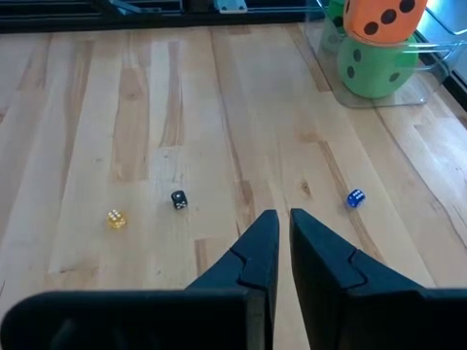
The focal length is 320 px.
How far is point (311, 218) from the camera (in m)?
0.098
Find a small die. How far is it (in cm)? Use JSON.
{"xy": [178, 197], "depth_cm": 32.6}
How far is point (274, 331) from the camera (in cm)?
26.6
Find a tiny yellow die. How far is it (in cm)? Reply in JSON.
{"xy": [116, 217], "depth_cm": 31.7}
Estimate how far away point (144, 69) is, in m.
0.475
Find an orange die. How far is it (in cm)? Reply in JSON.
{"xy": [381, 20], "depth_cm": 37.3}
